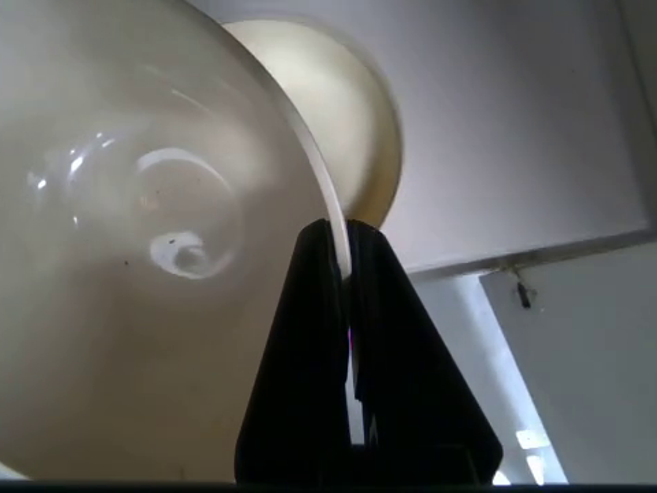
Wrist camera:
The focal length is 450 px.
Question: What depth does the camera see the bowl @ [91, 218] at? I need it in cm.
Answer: 17.9 centimeters

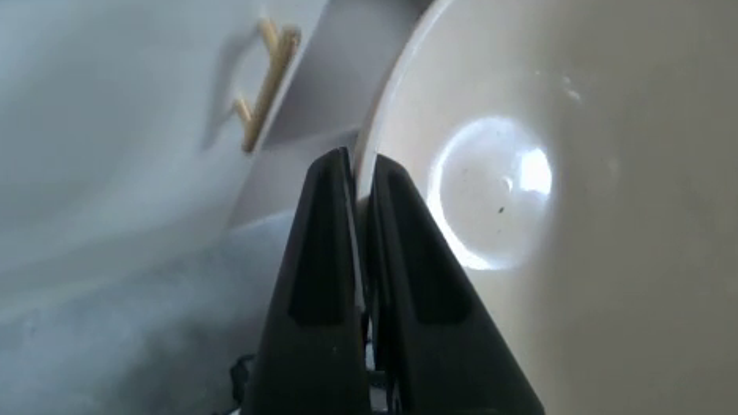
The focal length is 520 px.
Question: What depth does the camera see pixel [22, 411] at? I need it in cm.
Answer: 69.4 centimeters

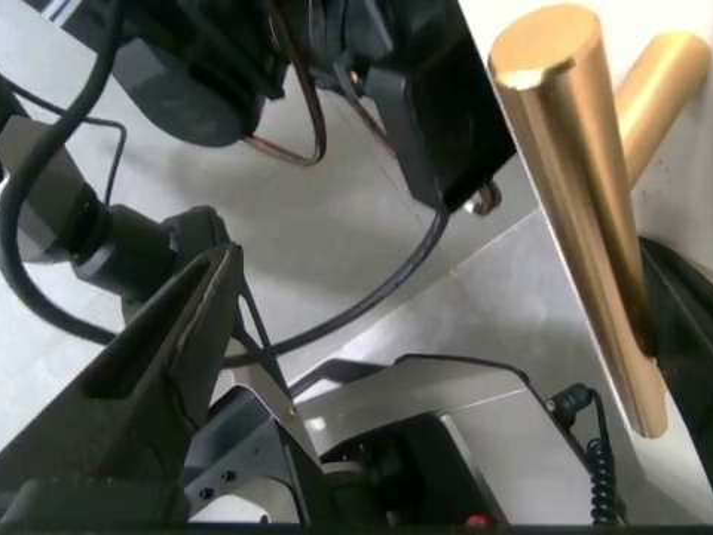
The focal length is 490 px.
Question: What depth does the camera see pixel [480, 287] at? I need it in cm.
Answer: 92.8 centimeters

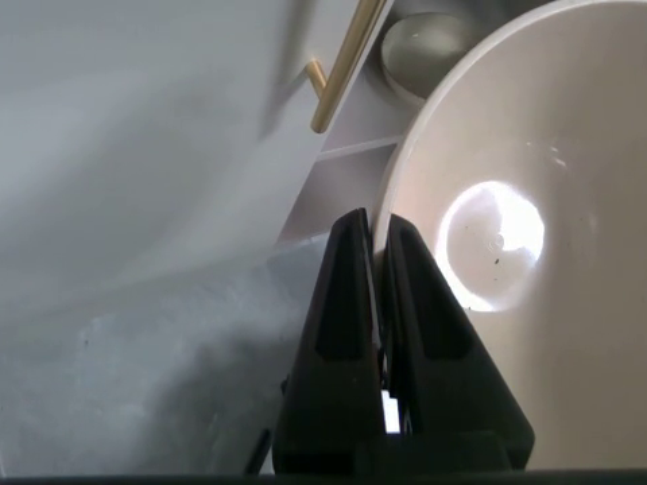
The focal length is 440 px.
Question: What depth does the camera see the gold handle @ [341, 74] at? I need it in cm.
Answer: 24.4 centimeters

